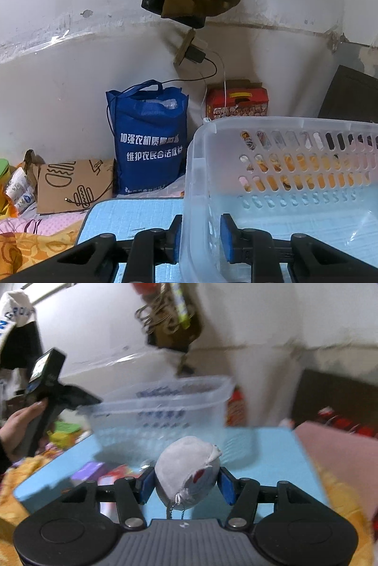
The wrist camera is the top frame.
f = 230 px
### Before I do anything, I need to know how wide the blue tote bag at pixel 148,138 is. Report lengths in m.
0.240

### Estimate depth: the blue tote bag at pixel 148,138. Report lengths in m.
0.683

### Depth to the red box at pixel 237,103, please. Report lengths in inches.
33.7

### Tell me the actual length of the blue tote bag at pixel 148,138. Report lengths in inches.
14.7

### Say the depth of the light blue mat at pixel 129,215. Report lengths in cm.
28.8

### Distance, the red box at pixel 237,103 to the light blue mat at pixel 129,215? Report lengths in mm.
695

